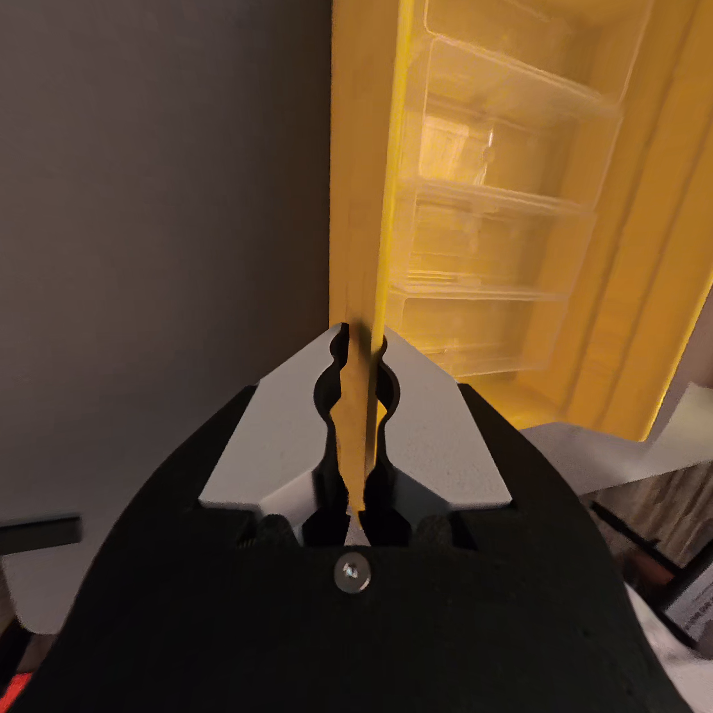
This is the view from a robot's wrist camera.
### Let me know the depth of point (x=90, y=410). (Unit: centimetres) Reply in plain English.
Point (x=90, y=410) appears at a camera distance of 18 cm.

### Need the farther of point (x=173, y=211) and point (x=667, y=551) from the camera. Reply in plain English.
Of point (x=173, y=211) and point (x=667, y=551), the one with the larger depth is point (x=667, y=551).

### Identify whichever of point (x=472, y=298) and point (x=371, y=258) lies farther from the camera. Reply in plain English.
For point (x=472, y=298) versus point (x=371, y=258), the deeper object is point (x=472, y=298).

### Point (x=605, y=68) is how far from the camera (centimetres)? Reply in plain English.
The photo places point (x=605, y=68) at a depth of 19 cm.

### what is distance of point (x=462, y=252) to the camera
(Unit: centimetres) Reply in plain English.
The photo places point (x=462, y=252) at a depth of 22 cm.

